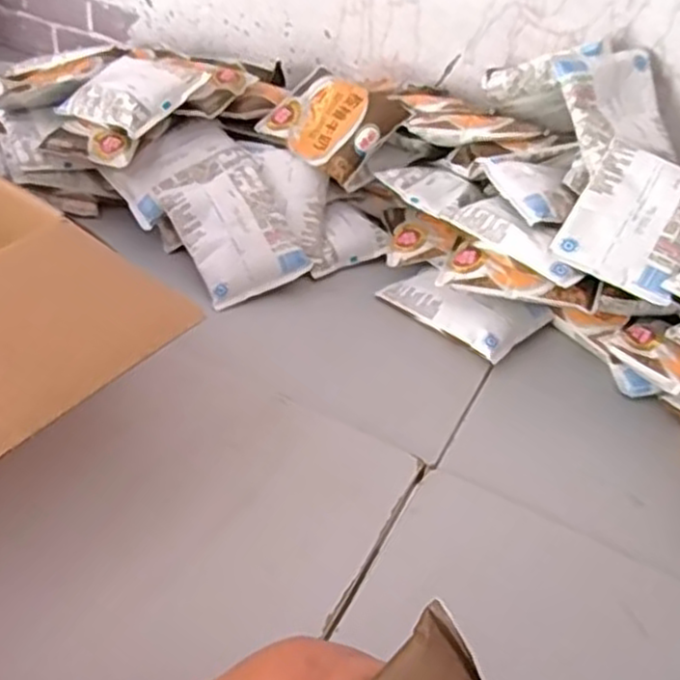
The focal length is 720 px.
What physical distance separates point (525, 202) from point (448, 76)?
22.7cm

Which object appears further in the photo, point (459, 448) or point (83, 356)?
point (459, 448)

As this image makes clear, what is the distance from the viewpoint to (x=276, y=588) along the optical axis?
42.6cm

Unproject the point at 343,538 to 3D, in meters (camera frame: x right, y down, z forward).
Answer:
(0.002, 0.128, 0.457)

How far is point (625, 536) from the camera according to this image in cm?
48.7

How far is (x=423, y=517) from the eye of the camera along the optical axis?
47.9cm

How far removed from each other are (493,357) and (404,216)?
0.637 feet

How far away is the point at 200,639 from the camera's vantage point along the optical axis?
0.400 meters

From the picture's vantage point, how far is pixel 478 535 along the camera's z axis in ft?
1.536

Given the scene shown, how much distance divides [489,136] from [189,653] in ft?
1.656

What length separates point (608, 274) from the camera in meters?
0.569

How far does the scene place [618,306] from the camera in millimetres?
597

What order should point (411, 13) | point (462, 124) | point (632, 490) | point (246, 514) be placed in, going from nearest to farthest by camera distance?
point (246, 514)
point (632, 490)
point (462, 124)
point (411, 13)

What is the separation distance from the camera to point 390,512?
48.0 cm

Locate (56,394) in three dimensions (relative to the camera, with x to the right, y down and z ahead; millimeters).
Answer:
(-153, 30, 383)

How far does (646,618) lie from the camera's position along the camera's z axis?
16.99 inches

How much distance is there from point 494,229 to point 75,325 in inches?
13.61

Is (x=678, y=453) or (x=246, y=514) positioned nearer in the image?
(x=246, y=514)

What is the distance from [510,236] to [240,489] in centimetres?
30.2

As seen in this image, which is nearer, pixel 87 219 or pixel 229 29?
pixel 87 219

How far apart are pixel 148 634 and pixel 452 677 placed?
207 millimetres

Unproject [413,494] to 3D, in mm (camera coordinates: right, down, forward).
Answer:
(50, 107, 496)

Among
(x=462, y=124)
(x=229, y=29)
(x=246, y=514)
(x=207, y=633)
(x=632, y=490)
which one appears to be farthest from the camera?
(x=229, y=29)
